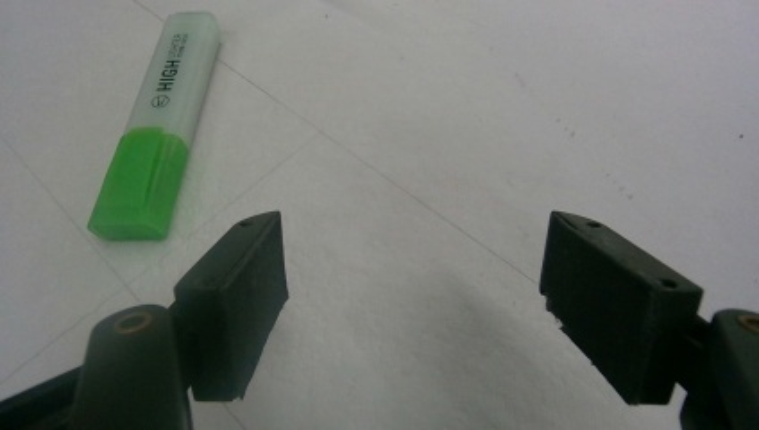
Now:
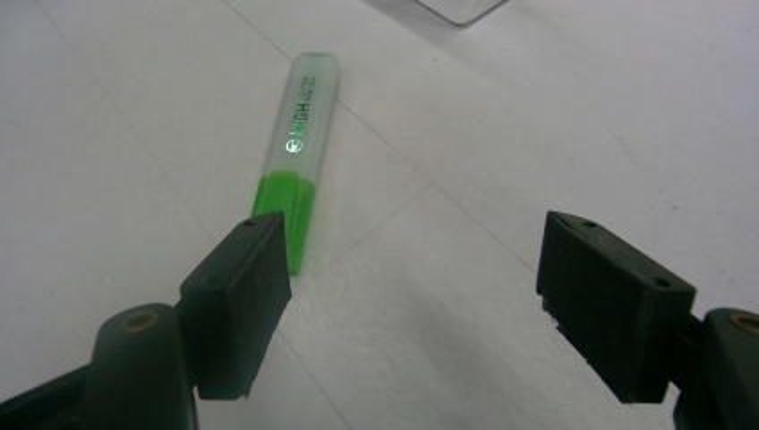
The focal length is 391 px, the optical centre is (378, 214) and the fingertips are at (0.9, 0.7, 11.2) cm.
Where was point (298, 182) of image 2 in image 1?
[163, 137]
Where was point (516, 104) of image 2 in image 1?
[410, 51]
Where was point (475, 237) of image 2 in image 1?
[367, 181]
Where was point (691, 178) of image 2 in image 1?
[587, 105]
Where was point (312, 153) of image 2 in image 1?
[182, 109]
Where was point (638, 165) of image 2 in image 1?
[535, 98]
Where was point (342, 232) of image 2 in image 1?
[220, 189]
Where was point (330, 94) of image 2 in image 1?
[207, 52]
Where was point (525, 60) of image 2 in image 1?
[418, 11]
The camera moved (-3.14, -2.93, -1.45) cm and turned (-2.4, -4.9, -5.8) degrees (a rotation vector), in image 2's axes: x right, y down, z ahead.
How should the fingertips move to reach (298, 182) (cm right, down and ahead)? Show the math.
Match in image 1: (163, 137)
Lens distortion: small
Without the rotation = (163, 137) rotated by (2.4, 4.9, 5.8) degrees = (212, 104)
Shift in x = 212 - 298 = -86 px
Pixels from centre = 212 - 378 = -166 px
Depth = (focal length * move right - pixels from centre * move ahead) / shift = (391 * (-3.14) - (-166) * (-1.45)) / (-86) = (-1227.74 - 240.7) / (-86) = -1468.44 / (-86) = 17.1 cm
Right of the camera = (x - centre x) * depth / focal length = (298 - 378) * 17.1 / 391 = -3.5 cm
Down from the camera = (y - centre y) * depth / focal length = (182 - 214) * 17.1 / 391 = -1.4 cm
From the fingertips = (right, down, depth) - fingertips = (-3.5, -1.4, 17.1) - (0.9, 0.7, 11.2) = (-4.4, -2.1, 5.9) cm
If I closed now, would that point be between the fingertips? no
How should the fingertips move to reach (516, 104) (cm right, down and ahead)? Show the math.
Match in image 1: (410, 51)
Lens distortion: small
Without the rotation = (410, 51) rotated by (2.4, 4.9, 5.8) degrees = (463, 35)
Shift in y = 35 - 104 = -69 px
Pixels from centre = 35 - 214 = -179 px
Depth = (focal length * move down - pixels from centre * move ahead) / shift = (391 * (-2.93) - (-179) * (-1.45)) / (-69) = (-1145.63 - 259.55) / (-69) = -1405.18 / (-69) = 20.4 cm
Right of the camera = (x - centre x) * depth / focal length = (516 - 378) * 20.4 / 391 = 7.2 cm
Down from the camera = (y - centre y) * depth / focal length = (104 - 214) * 20.4 / 391 = -5.7 cm
From the fingertips = (right, down, depth) - fingertips = (7.2, -5.7, 20.4) - (0.9, 0.7, 11.2) = (6.3, -6.4, 9.2) cm
If I closed now, would that point be between the fingertips? no
